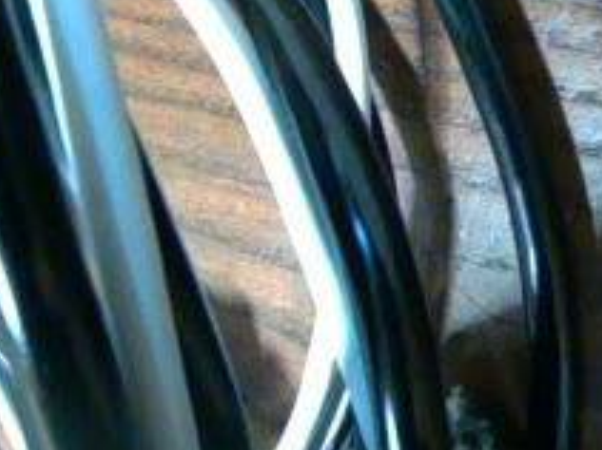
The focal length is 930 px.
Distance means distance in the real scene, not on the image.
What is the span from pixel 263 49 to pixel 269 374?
0.05 m

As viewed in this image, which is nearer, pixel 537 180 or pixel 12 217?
pixel 12 217

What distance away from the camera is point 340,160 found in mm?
80

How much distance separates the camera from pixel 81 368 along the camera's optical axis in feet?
0.18

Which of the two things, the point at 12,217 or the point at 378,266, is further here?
the point at 378,266

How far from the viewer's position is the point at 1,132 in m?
0.05

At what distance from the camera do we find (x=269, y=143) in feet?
0.27

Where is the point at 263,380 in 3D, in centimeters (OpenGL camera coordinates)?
(-0.4, -1.9, -11.7)

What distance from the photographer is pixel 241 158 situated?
0.11m

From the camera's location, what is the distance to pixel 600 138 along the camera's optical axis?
80 mm

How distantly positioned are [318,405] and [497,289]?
22 millimetres

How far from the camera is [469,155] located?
0.09 metres

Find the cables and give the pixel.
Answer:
[72, 84]

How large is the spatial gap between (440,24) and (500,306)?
28mm

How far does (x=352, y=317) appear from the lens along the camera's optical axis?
0.08 metres

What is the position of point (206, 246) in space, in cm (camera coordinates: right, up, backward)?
(-1.1, -0.2, -11.8)
